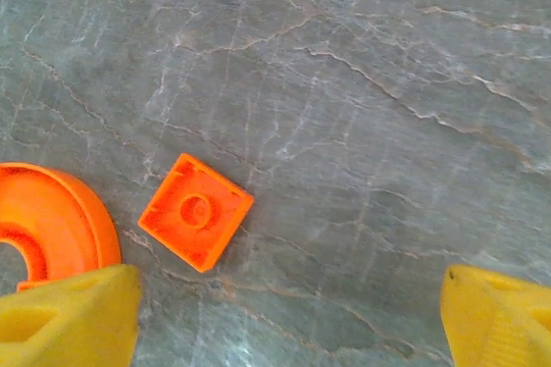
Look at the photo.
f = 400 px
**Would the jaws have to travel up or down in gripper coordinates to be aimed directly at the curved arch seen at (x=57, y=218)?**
down

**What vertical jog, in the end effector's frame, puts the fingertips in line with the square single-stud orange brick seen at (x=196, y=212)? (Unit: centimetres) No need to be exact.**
down: 2

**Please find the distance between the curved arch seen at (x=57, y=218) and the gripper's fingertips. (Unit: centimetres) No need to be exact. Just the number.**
11

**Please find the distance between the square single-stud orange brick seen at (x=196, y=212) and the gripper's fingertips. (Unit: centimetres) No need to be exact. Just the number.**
7

